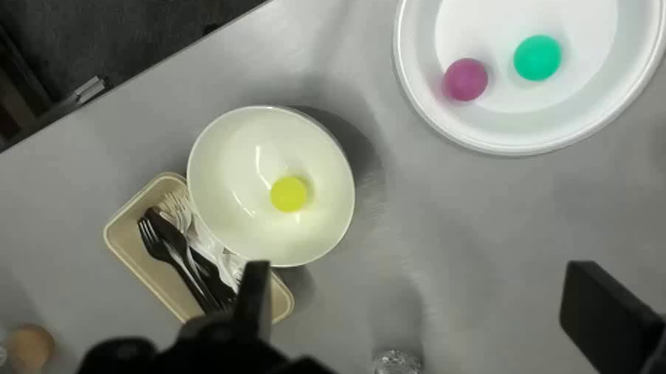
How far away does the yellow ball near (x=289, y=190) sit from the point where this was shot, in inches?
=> ~23.0in.
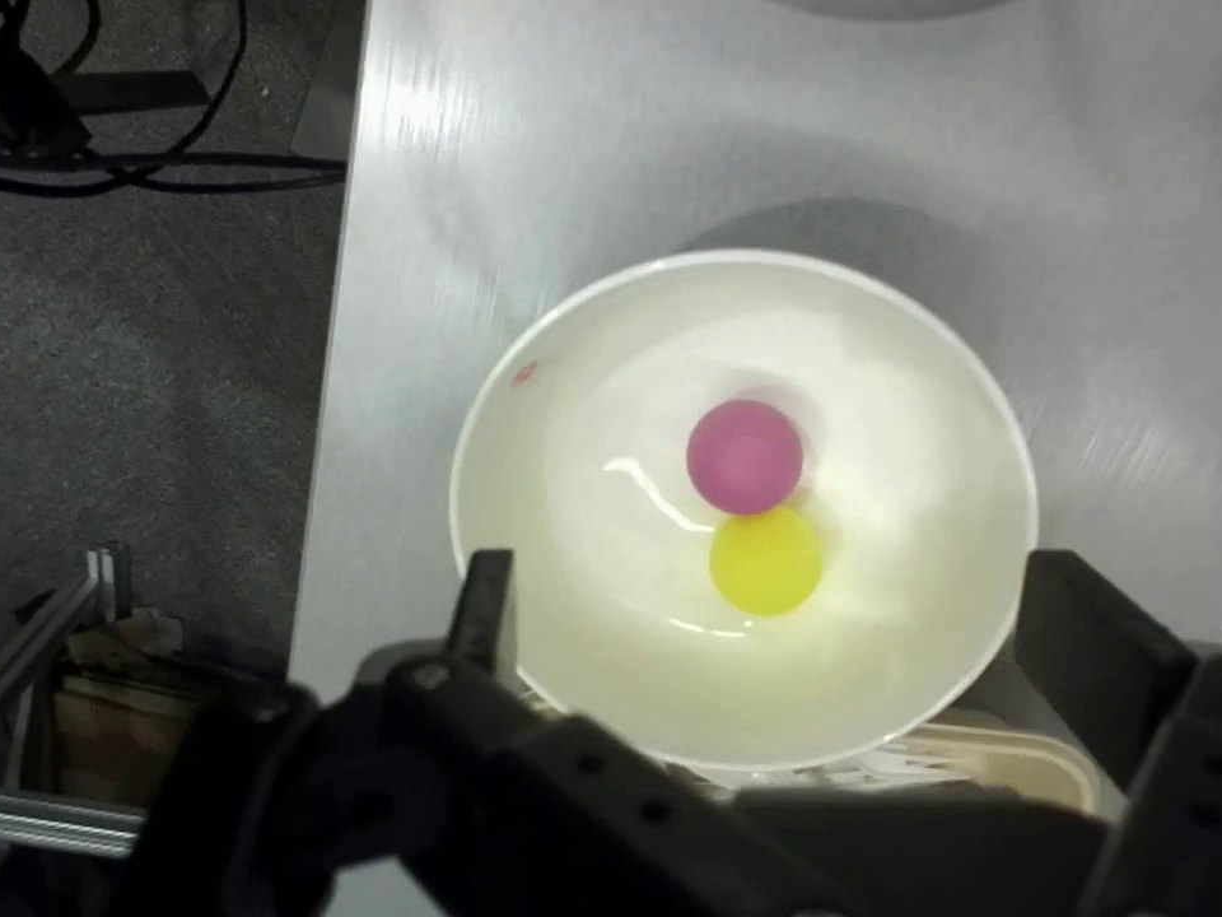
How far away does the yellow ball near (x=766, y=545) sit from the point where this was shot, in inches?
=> ~12.9in.
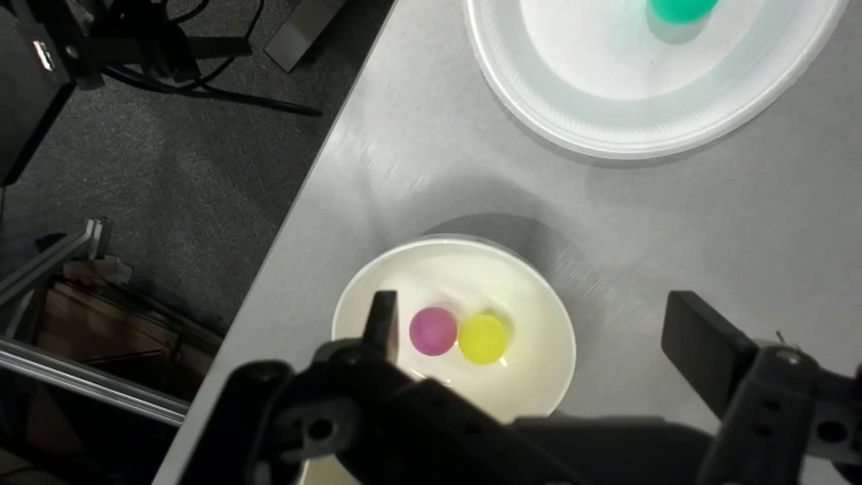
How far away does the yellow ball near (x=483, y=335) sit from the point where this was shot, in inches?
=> ~15.5in.
